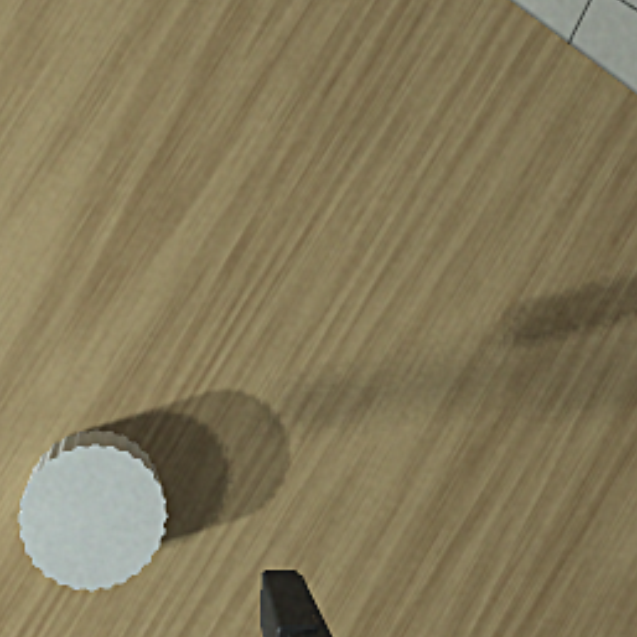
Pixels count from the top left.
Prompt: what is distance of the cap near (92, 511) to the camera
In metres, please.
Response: 0.188 m

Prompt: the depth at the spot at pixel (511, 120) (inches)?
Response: 10.4 in

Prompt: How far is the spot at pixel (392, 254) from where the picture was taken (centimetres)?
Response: 24.8 cm

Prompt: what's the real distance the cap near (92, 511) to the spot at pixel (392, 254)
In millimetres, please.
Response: 149 mm

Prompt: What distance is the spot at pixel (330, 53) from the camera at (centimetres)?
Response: 23.5 cm

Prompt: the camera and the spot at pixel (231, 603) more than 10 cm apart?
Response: Yep

